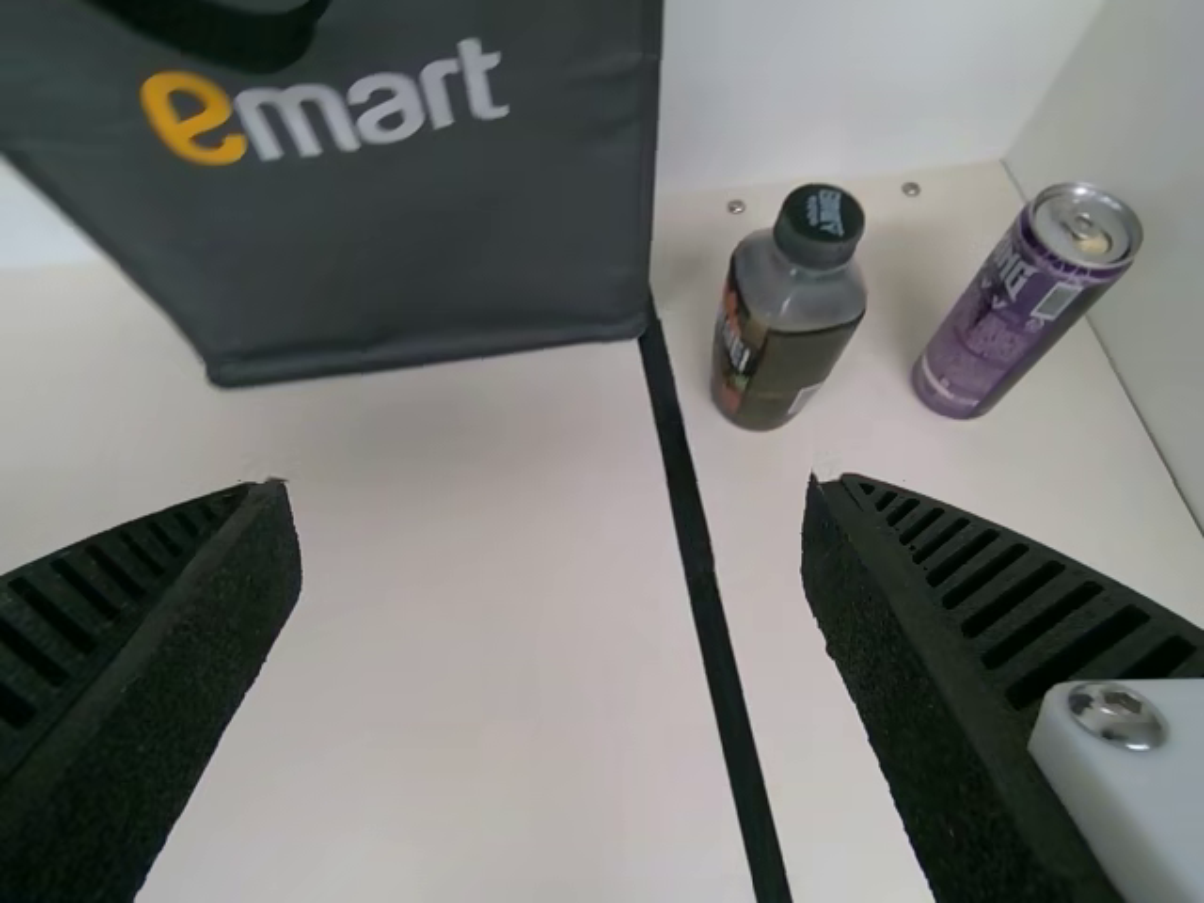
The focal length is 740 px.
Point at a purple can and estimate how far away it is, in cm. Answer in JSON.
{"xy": [1073, 243], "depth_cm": 35.5}
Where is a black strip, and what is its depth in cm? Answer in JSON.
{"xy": [762, 851], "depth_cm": 37.1}
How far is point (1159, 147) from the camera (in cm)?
45.0
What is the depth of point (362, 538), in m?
0.441
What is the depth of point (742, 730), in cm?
39.6
